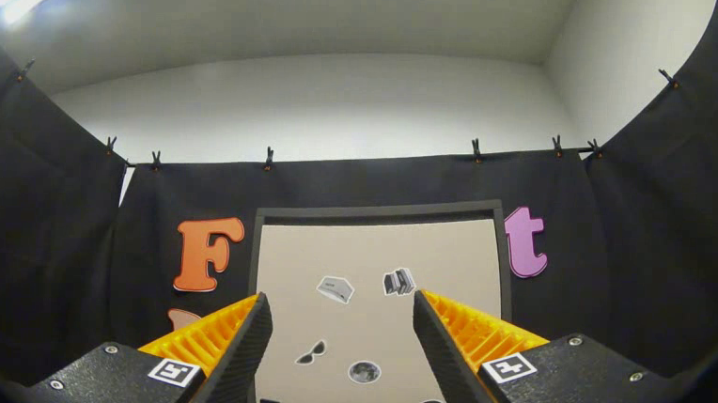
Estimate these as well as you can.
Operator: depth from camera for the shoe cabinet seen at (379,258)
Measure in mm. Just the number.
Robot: 353
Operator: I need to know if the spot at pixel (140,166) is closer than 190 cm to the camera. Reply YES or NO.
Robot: YES
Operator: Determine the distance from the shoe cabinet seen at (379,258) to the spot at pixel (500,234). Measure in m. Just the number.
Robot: 0.151
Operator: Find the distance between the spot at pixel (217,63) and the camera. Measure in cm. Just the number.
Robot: 157.6
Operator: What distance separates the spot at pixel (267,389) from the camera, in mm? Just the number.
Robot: 294
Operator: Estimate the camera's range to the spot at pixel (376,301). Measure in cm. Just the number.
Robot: 33.4
